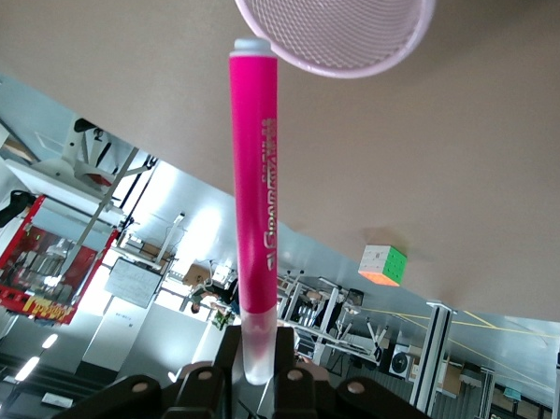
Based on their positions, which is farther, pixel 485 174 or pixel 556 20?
pixel 485 174

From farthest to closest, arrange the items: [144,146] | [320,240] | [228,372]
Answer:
[320,240], [144,146], [228,372]

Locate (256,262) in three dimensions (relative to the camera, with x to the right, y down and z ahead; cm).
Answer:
(-0.8, 1.9, 12.9)

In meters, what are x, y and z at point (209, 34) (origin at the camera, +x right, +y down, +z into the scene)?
(-0.065, -0.162, 0.335)

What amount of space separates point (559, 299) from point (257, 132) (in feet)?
2.382

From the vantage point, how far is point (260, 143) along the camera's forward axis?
0.111 metres

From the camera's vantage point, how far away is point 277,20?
0.182m

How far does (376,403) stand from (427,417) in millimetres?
14

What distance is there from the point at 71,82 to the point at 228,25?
0.335 m

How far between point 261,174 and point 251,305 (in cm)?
5.3

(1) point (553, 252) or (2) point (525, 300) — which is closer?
(1) point (553, 252)

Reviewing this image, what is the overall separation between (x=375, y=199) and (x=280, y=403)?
0.451 m

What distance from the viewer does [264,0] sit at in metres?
0.174

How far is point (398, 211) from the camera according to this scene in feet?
1.741

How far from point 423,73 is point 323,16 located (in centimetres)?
13.0

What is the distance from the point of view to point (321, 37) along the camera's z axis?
0.626 ft

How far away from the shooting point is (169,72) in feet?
1.362

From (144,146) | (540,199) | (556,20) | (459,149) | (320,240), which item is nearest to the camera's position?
(556,20)

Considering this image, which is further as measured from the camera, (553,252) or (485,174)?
(553,252)

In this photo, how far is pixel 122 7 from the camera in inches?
13.53

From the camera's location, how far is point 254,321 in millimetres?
141

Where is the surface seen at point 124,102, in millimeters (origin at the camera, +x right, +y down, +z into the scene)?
(-225, -156, 523)

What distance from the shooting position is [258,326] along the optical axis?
14.1cm
